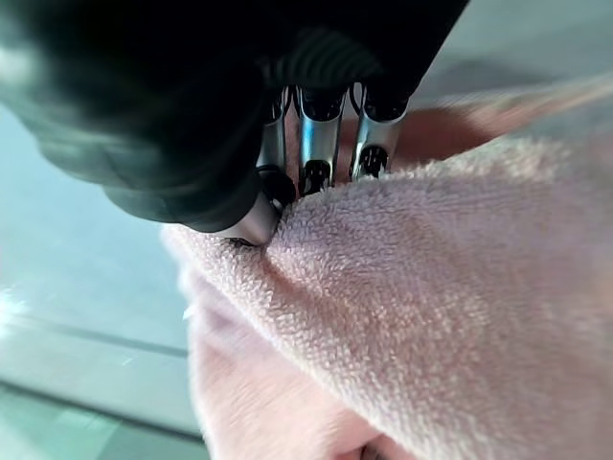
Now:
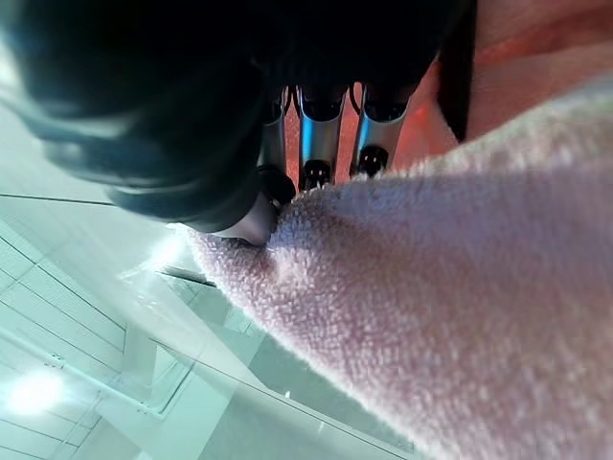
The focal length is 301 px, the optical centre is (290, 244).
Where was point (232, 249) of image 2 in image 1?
moved
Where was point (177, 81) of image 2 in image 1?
on the gripper
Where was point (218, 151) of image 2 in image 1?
on the gripper
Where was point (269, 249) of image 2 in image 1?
moved
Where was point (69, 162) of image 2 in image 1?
on the gripper
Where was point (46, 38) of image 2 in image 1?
on the gripper
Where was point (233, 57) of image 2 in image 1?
on the gripper
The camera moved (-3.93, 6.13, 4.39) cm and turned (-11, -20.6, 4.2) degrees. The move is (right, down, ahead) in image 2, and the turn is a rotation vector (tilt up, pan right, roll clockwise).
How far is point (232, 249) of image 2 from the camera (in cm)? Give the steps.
In image 1: it moved, so can't triangulate
Estimated depth ≈ 9.6 cm
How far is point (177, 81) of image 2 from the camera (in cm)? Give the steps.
In image 1: it moves with the camera, so can't triangulate
Estimated depth ≈ 4.8 cm
